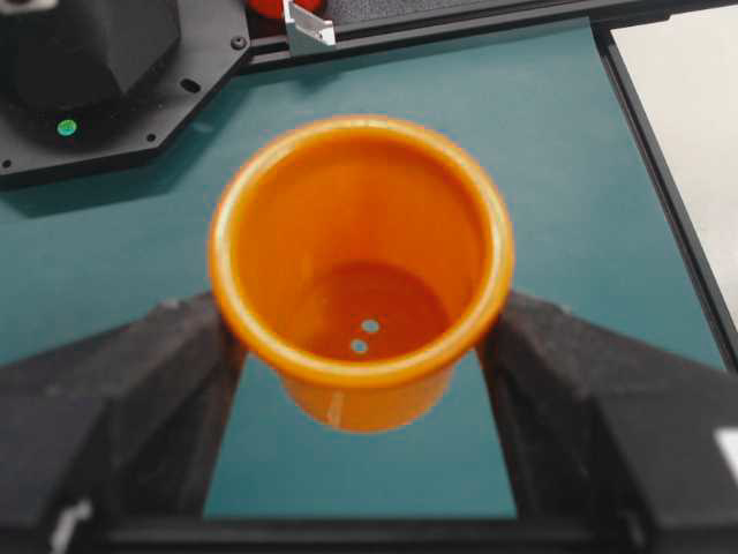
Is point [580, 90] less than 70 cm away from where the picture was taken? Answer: yes
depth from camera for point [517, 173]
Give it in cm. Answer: Looks like 42.0 cm.
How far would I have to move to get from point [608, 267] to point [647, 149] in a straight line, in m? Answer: It comes to 0.085 m.
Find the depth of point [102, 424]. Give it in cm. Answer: It's 9.3 cm away.
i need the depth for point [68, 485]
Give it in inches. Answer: 3.5 in.
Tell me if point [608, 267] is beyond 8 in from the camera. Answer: yes
